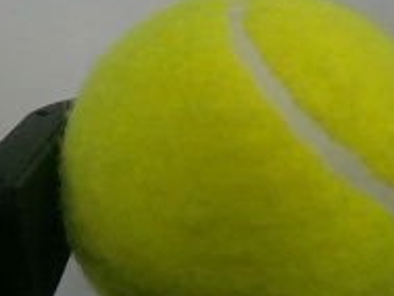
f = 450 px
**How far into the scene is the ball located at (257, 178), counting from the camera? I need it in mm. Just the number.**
61

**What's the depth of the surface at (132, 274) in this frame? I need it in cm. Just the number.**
6.8

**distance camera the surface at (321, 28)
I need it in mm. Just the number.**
66

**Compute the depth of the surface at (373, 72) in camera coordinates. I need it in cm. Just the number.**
6.6

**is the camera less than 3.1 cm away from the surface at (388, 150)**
nope

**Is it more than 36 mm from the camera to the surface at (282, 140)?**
yep

